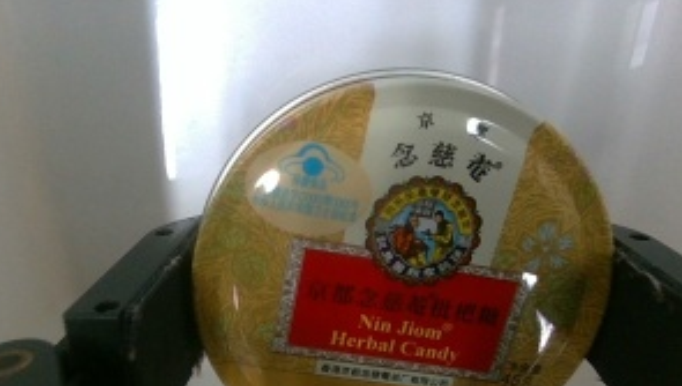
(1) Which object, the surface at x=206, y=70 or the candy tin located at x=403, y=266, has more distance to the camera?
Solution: the surface at x=206, y=70
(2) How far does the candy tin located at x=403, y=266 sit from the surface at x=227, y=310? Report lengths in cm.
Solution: 3cm
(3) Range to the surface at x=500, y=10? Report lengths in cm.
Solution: 13cm
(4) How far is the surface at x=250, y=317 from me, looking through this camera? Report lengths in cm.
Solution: 7cm
